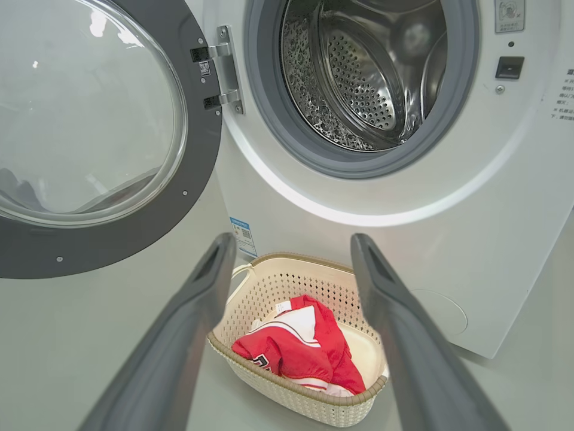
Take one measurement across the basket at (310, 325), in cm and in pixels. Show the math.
Physical span ≈ 23.5 cm
Opposite edges: (279, 403), (335, 263)
Span in pixels = √((335 − 279)² + (403 − 263)²) = 151 px
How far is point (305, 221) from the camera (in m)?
0.548
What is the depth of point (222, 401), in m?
0.489
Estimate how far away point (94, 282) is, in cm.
77.0
